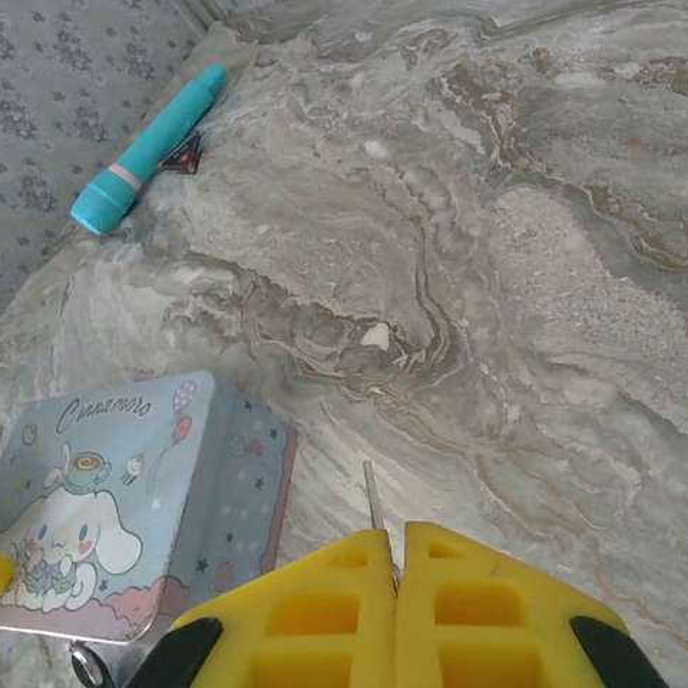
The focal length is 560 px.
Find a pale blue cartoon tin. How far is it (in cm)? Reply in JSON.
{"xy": [134, 502], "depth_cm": 27.0}
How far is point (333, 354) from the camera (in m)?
0.36
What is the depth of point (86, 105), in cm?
72.0
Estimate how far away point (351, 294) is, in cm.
37.8
